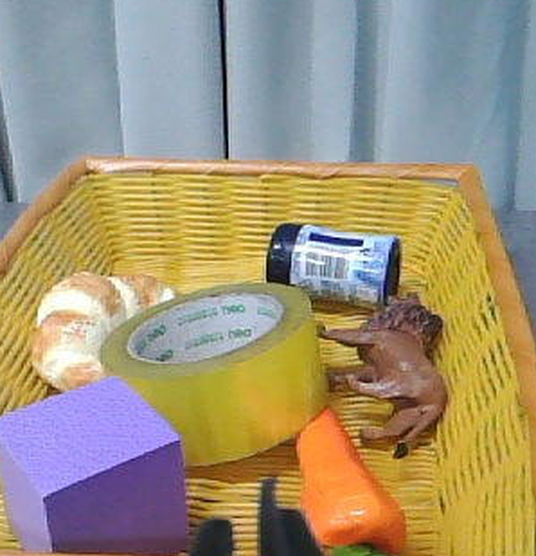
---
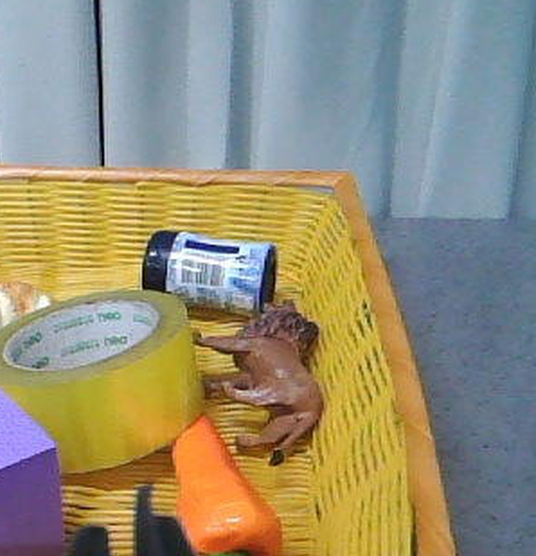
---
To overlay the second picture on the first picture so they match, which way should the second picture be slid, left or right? Right.
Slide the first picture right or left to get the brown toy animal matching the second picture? Left.
